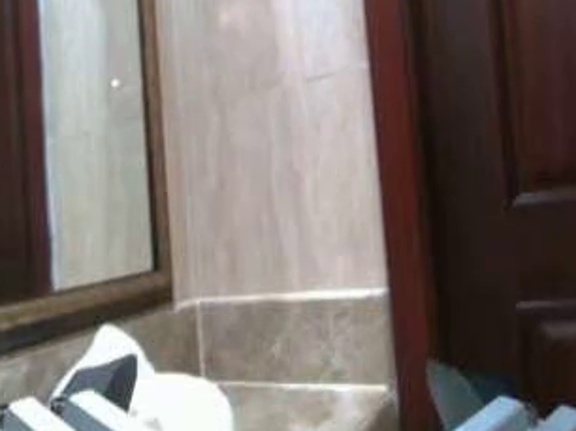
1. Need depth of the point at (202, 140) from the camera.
~118.5 cm
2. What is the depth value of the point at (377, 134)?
~102.7 cm
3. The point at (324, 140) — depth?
~109.0 cm
